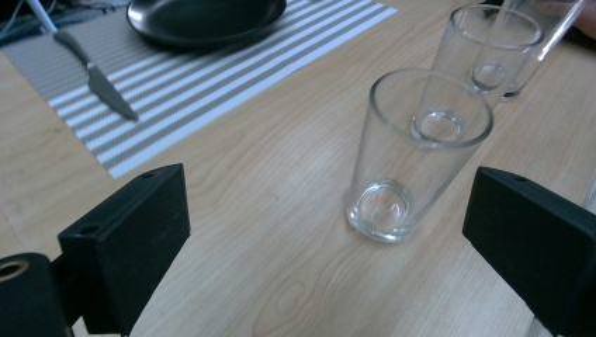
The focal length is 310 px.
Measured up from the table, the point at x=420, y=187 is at 3.1 inches.
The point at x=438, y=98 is 3.8 inches above the table.
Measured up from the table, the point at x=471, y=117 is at 3.9 inches.
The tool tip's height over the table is 4.7 inches.
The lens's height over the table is 8.4 inches.
